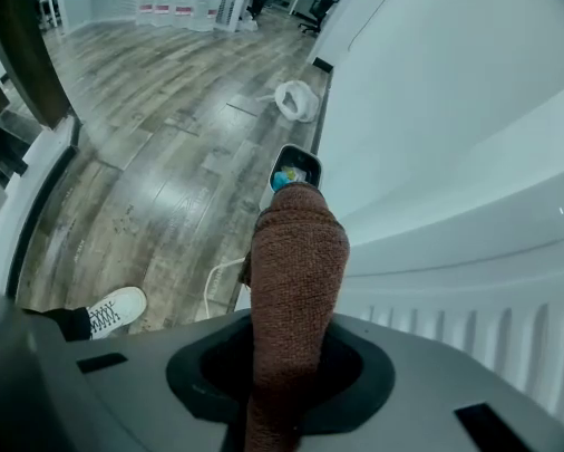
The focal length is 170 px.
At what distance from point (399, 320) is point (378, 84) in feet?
2.21

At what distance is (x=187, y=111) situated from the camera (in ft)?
2.30

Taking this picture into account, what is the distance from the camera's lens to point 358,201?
1.148 feet

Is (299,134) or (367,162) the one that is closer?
(367,162)

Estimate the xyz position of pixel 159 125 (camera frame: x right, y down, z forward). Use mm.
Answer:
(-579, -476, 627)

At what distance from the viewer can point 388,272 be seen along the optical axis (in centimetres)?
29.7

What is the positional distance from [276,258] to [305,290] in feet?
0.06

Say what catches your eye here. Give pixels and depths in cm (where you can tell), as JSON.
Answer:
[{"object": "ribbed white dispenser wall", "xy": [480, 272]}, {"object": "brown knitted cloth", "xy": [297, 263], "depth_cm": 7.4}]

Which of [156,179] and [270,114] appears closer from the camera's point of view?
[156,179]

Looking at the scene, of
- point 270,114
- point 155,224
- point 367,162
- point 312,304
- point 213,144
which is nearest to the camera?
point 312,304

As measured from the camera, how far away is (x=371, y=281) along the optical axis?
325 millimetres

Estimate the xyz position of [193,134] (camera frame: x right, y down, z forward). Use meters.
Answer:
(-0.414, -0.427, 0.678)

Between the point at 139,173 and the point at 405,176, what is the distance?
2.774ft

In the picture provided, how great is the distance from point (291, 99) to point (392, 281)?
1164 mm

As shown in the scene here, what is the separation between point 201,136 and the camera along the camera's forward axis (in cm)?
68.9

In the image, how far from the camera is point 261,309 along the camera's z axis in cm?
7.5

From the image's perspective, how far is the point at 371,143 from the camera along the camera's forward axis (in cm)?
36.8

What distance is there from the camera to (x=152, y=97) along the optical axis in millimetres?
647
